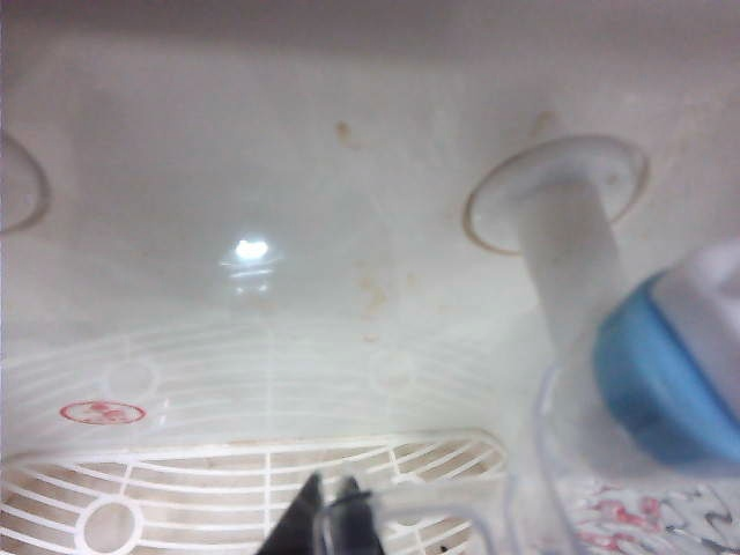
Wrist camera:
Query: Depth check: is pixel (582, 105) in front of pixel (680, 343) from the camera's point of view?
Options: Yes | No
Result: No
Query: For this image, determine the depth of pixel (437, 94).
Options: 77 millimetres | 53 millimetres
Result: 77 millimetres
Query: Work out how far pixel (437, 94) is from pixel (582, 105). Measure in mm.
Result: 24 millimetres
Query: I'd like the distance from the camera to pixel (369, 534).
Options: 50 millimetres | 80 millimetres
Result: 80 millimetres
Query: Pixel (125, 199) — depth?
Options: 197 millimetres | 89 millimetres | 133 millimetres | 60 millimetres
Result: 89 millimetres
